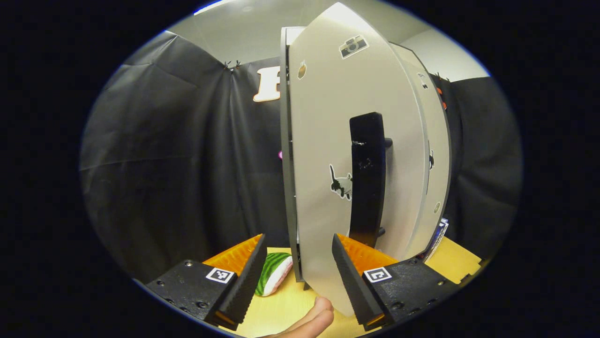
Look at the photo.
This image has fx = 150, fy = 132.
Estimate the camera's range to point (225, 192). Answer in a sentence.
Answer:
The estimated depth of point (225, 192) from the camera is 71.5 cm.
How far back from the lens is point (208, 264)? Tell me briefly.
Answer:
In camera coordinates, point (208, 264) has a depth of 6.8 cm.
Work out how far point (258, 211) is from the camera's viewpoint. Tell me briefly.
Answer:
The z-distance from the camera to point (258, 211) is 83.0 cm.
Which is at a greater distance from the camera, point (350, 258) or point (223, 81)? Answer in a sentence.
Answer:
Between point (350, 258) and point (223, 81), the object deeper in the scene is point (223, 81).
